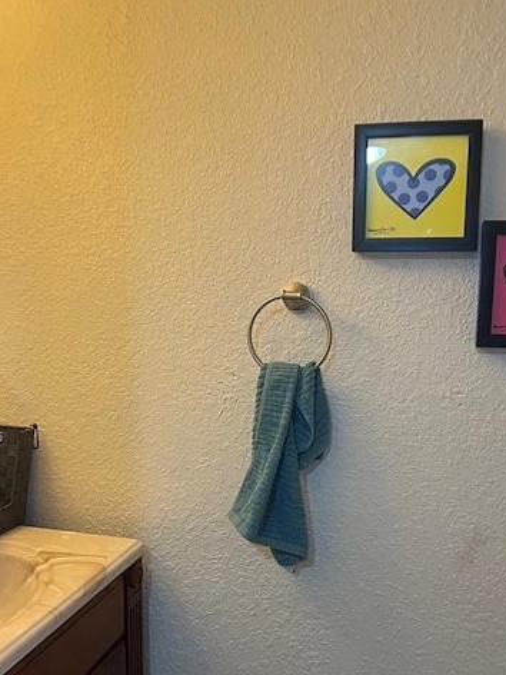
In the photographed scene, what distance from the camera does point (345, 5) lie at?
4.23ft

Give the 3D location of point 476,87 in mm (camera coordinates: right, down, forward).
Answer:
(404, -438, 1228)

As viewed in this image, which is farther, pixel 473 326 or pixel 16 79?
pixel 16 79

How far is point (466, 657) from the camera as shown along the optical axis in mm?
1243

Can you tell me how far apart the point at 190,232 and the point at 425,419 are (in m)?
0.60

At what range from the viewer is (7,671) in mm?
924

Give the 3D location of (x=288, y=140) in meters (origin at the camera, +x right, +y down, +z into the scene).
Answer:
(0.07, -0.37, 1.31)

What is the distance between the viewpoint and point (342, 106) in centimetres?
129

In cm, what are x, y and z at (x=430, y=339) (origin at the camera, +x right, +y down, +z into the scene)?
(35, 1, 125)

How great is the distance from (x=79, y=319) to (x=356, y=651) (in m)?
0.94

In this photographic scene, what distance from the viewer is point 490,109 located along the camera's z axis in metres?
1.22

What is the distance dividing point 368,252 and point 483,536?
607 mm

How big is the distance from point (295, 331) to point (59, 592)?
0.67 meters

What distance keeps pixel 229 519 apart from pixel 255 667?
1.15 ft

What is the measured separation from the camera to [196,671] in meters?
1.39

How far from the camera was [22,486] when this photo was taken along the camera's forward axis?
1431mm

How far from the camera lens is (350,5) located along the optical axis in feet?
4.22

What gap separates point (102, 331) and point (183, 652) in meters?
0.75

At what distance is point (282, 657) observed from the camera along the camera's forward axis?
1.34 meters
